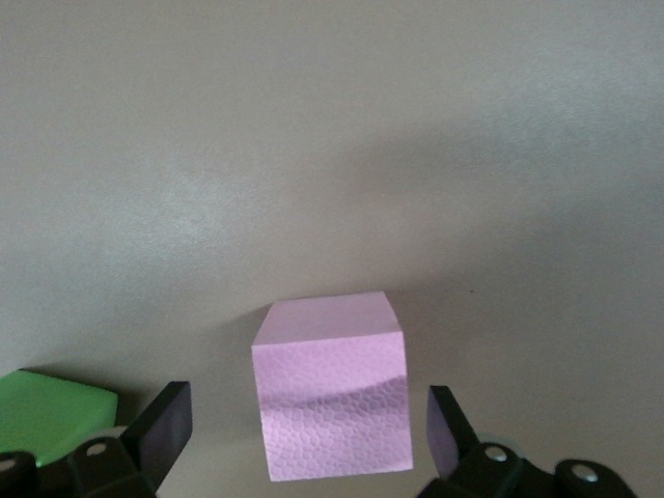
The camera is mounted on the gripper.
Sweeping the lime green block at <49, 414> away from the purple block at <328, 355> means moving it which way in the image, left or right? Left.
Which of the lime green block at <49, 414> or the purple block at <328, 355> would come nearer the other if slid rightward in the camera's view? The lime green block.
